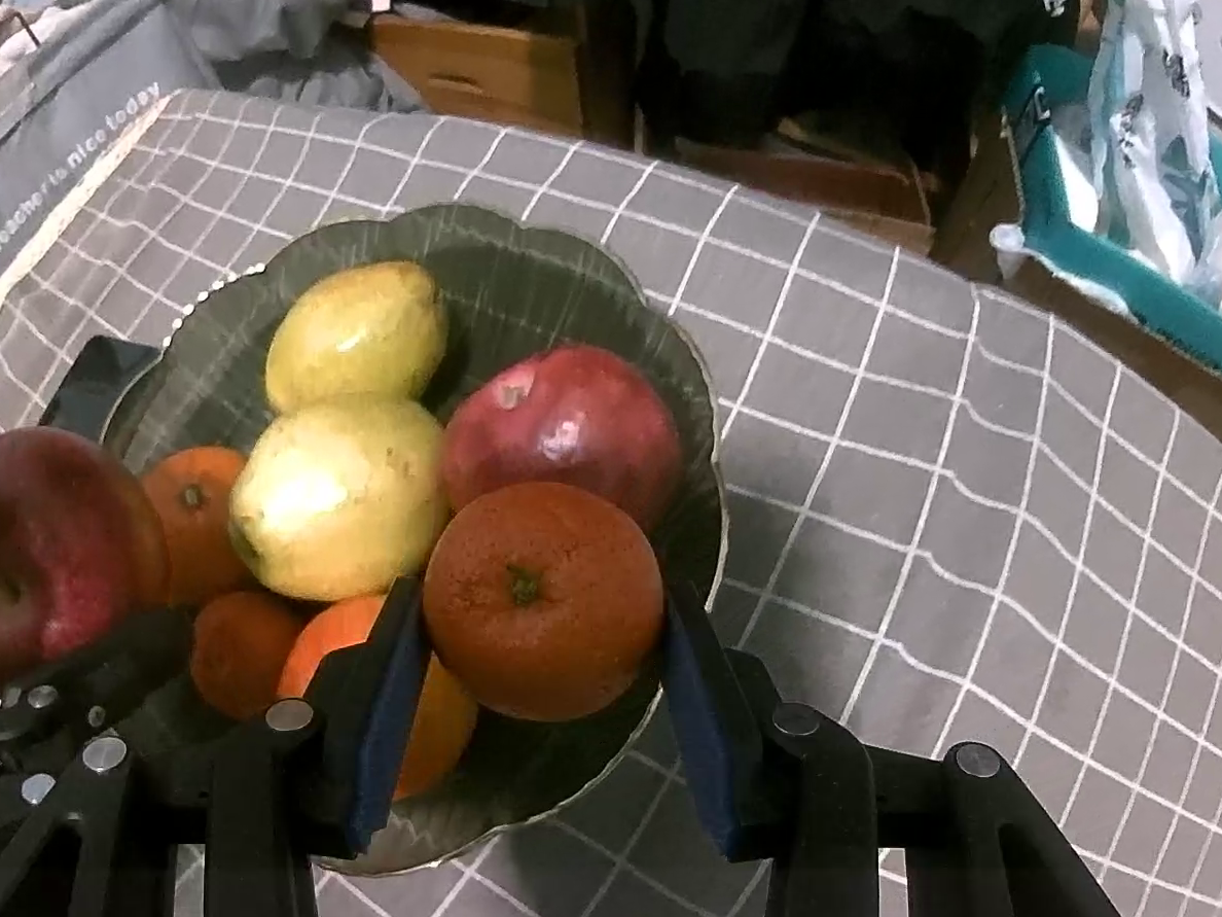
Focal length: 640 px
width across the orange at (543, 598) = 4.0 cm.
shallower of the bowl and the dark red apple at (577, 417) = The dark red apple.
